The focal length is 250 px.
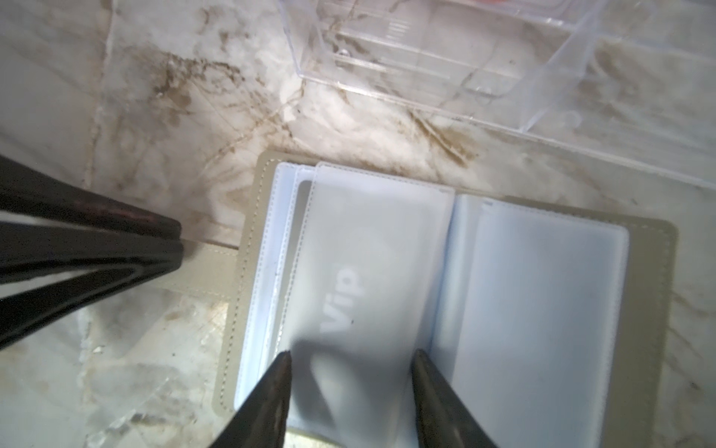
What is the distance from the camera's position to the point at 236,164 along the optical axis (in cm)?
11.2

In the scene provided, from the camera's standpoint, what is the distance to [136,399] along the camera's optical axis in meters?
0.108

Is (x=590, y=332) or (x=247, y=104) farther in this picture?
(x=247, y=104)

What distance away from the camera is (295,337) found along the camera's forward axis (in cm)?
9.7

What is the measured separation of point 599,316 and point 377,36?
13.6 cm

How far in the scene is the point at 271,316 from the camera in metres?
0.102

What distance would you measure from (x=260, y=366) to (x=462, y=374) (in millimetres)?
79

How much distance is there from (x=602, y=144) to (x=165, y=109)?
19.0 cm

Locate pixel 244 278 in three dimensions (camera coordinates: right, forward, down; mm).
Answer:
(-47, 108, 22)

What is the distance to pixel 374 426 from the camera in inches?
3.64

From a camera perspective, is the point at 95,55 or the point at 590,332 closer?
the point at 590,332

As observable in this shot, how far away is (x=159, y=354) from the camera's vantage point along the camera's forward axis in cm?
10.9

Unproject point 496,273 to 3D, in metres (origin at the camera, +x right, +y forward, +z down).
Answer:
(0.053, 0.092, 0.017)

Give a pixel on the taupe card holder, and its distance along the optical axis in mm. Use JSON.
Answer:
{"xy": [650, 310], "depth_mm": 97}

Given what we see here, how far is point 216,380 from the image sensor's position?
10.7 centimetres

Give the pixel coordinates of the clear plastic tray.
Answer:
(542,97)

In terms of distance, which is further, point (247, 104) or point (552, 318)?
point (247, 104)

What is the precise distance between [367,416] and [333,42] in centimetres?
14.3

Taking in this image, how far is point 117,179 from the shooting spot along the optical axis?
114 mm
